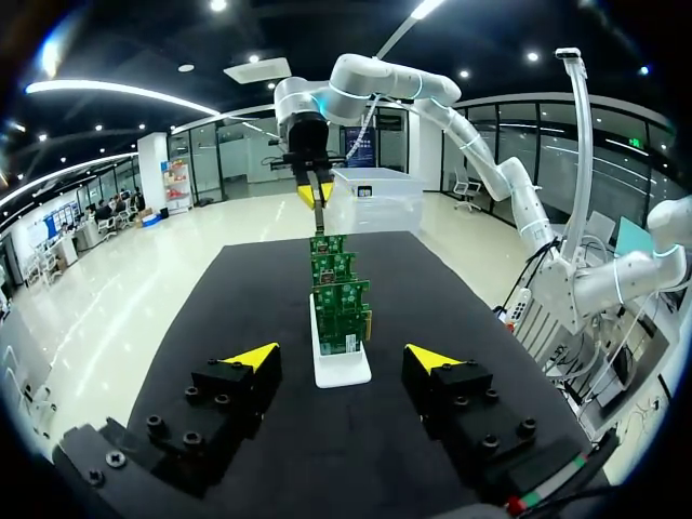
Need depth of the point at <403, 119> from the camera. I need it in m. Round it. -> 4.7
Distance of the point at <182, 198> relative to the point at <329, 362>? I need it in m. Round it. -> 6.3
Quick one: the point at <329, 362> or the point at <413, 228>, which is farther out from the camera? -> point at <413, 228>
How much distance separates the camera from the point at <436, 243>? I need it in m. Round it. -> 2.8
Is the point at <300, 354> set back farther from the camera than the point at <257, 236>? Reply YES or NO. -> NO.
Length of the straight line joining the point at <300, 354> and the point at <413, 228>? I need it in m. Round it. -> 2.6
